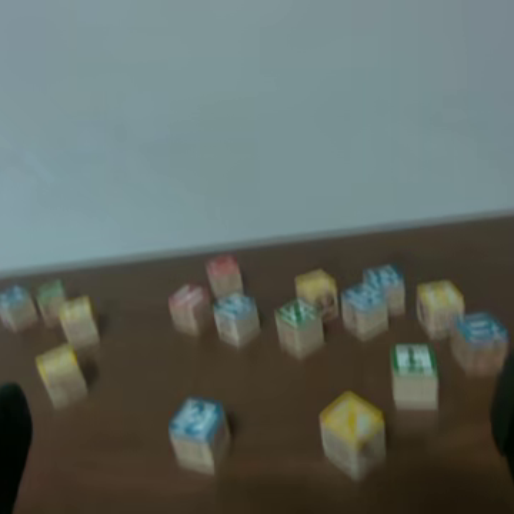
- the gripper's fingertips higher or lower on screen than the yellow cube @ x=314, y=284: Lower.
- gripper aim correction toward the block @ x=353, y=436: Right by 60 millimetres, down by 150 millimetres.
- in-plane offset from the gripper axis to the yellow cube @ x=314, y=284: Right by 55 millimetres, down by 140 millimetres.
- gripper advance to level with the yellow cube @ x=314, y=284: 322 millimetres.
